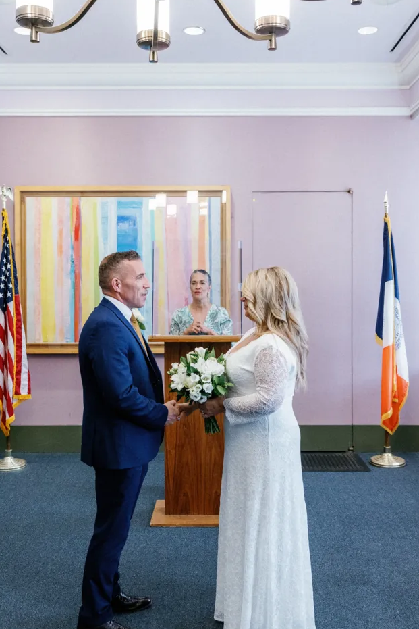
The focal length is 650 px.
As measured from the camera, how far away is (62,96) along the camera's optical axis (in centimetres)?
599

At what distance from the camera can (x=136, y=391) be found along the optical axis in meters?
2.59

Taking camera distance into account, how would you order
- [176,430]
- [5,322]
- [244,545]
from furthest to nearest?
[5,322], [176,430], [244,545]

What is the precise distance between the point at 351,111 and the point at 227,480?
4.39 meters

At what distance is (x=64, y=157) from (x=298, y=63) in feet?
7.50

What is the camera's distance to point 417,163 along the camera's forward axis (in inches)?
239

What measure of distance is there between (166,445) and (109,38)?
10.8ft

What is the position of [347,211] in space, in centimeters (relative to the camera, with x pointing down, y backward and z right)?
(-95, -608, 128)

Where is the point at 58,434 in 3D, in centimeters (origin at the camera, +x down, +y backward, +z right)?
(113, -601, -142)

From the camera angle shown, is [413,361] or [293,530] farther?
[413,361]

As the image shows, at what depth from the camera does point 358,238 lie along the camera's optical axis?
6.09 metres

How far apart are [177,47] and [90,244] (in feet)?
6.08

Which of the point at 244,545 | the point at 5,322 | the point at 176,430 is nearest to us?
the point at 244,545

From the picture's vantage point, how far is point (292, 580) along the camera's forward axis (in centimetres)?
261

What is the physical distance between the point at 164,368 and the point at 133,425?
1.59 metres

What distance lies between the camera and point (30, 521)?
164 inches

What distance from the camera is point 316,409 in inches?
240

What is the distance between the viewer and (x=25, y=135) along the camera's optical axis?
19.7ft

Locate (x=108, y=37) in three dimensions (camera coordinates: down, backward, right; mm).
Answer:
(-2225, -5265, -817)

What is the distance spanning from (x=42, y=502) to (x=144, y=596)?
1648mm

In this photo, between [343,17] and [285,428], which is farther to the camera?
[343,17]

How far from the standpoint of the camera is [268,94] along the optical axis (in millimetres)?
6042

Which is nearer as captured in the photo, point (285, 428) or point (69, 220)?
point (285, 428)
